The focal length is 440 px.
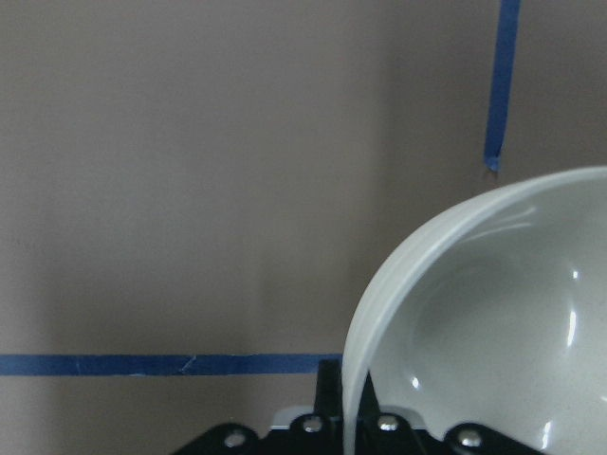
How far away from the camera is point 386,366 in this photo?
18.8 cm

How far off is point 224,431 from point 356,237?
0.380 feet

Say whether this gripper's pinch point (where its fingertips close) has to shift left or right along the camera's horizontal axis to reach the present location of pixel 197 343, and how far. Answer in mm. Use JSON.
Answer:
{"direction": "left", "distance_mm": 62}

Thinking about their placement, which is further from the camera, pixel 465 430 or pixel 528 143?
pixel 528 143

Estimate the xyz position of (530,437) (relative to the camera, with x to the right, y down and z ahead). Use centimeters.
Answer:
(9.4, 8.7, 18.2)

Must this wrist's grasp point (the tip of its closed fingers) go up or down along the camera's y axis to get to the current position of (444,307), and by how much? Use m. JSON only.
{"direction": "up", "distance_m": 0.023}

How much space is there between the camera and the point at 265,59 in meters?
0.189

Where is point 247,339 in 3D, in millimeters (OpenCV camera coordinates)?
(-27, 51, 204)

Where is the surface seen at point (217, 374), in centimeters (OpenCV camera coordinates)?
(-4.1, 6.8, 20.4)

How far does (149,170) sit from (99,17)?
0.064 metres

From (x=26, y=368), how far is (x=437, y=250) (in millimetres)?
181

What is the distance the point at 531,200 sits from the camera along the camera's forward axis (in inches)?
6.35

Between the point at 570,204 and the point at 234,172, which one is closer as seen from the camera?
the point at 570,204

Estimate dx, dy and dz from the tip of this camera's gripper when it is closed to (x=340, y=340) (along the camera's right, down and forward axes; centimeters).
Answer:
(0.4, -0.4, 5.0)

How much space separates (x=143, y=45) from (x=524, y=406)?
0.724 ft

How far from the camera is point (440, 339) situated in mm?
195

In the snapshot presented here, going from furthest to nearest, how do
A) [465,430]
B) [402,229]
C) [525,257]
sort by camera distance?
[402,229], [525,257], [465,430]

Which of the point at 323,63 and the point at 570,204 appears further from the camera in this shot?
the point at 323,63

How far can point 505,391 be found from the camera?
19.1cm

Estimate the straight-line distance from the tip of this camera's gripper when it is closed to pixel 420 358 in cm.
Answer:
5.1

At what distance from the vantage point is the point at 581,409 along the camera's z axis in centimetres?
17.7

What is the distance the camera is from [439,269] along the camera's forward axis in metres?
0.189

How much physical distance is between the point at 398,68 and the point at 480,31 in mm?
42

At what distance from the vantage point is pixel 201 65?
18.6cm

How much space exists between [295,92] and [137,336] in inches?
5.09

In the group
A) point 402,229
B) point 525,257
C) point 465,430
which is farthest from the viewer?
point 402,229

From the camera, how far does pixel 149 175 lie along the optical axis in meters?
0.189
